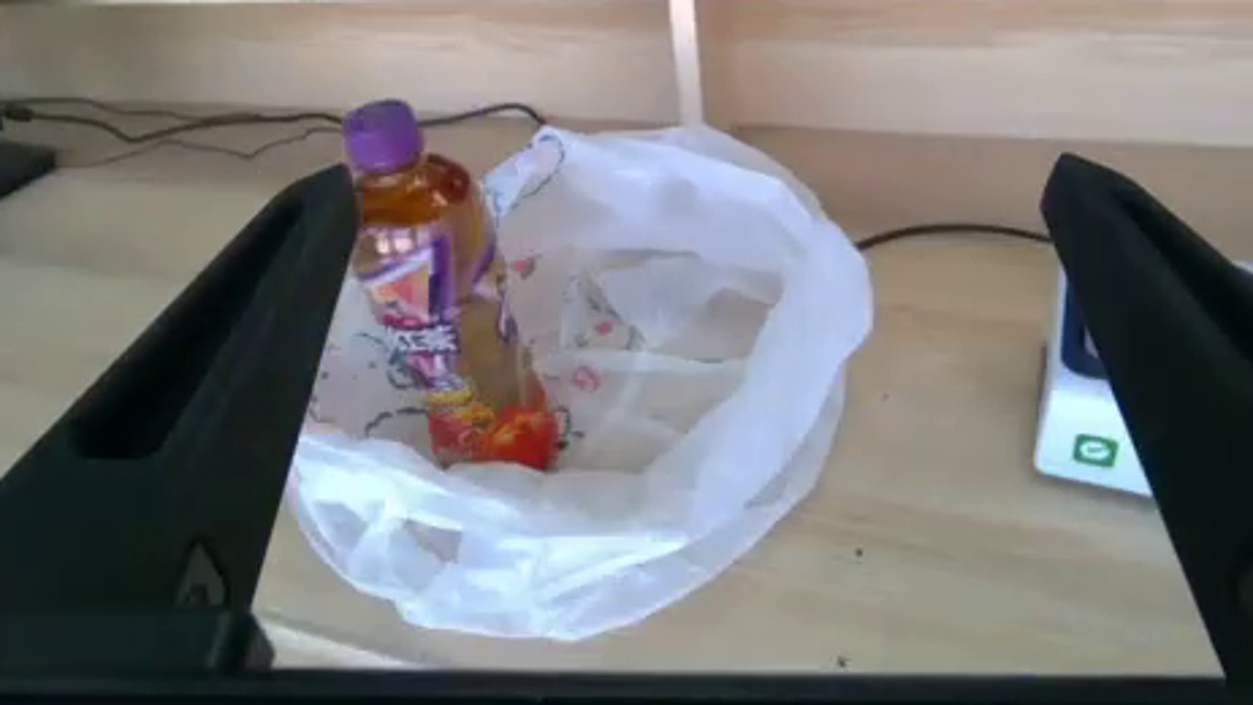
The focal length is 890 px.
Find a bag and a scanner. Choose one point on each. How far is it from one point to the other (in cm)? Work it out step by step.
Bag: at (725, 337), depth ≈ 51.9 cm
Scanner: at (1088, 429), depth ≈ 38.4 cm
Offset across the image ≈ 14.8 cm
Depth offset = 51.9 − 38.4 = 13.5 cm
Total distance = √(offset across the image² + depth offset²) = √(14.8² + 13.5²) = 20.0 cm
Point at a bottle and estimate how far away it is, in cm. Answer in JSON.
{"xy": [421, 294], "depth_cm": 33.4}
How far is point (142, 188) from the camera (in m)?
0.78
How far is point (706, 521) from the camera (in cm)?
36.1
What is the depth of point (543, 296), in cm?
54.5
